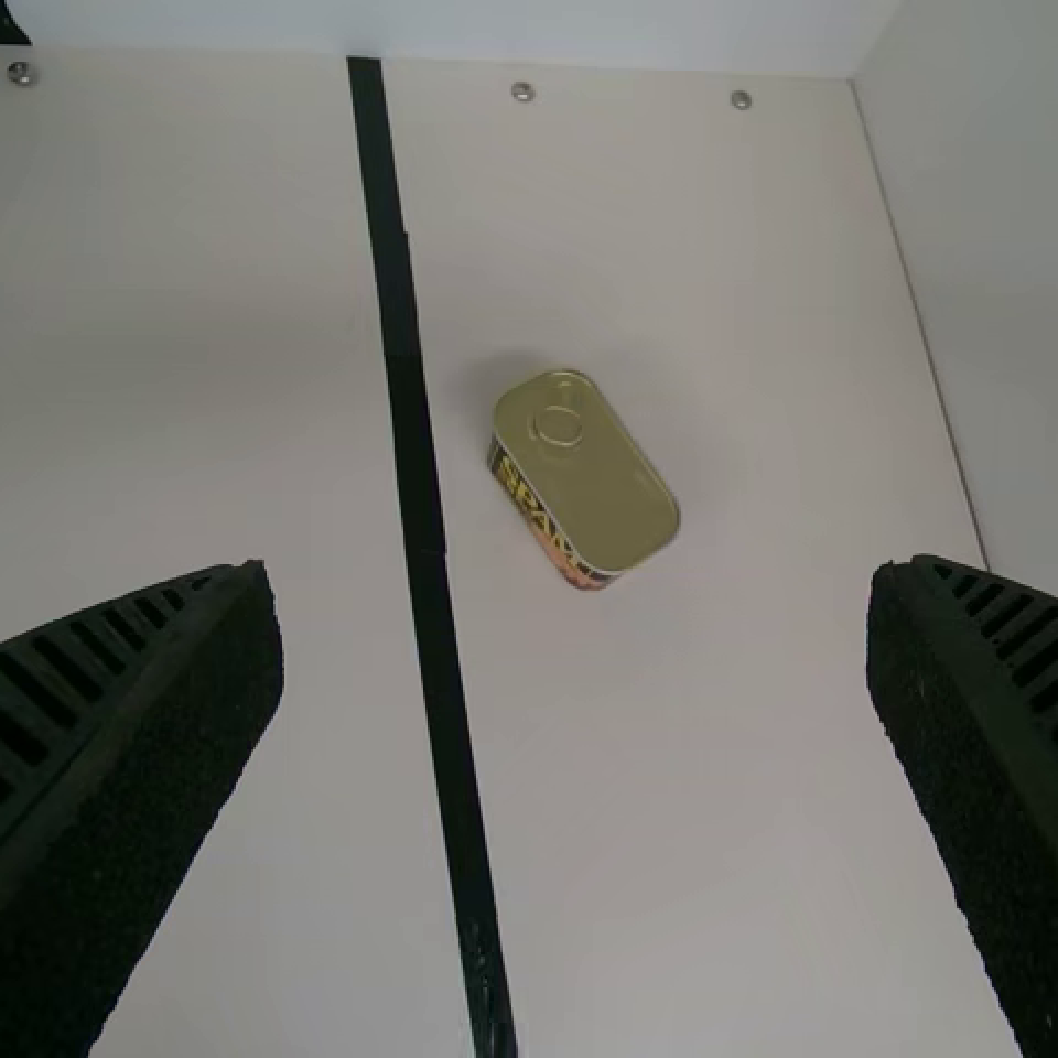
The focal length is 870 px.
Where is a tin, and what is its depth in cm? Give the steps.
Position in the image: (589, 474)
Endpoints: (516, 387), (638, 565)
Span in pixels = sqrt((638 - 516)^2 + (565 - 387)^2) = 216 px
Actual span ≈ 10.1 cm
Depth = focal length * actual span / span in pixels = 870 * 10.1 / 216 = 40.7 cm
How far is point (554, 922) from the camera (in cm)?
38.7
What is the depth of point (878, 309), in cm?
53.3
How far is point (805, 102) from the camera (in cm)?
56.5
